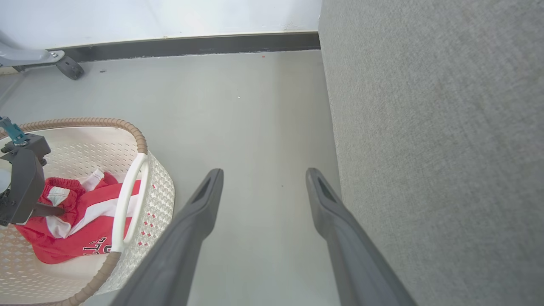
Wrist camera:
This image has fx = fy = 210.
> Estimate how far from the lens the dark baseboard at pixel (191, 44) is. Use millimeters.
I'd estimate 533 mm.
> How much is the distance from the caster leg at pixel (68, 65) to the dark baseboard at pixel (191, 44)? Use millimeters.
That's roughly 336 mm.
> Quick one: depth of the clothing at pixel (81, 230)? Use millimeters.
I'd estimate 332 mm.
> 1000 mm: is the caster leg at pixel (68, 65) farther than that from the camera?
No
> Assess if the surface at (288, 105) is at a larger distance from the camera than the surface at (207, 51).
No
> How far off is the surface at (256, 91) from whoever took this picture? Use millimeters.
It's roughly 490 mm from the lens.
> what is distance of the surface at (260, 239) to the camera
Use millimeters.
Around 354 mm.
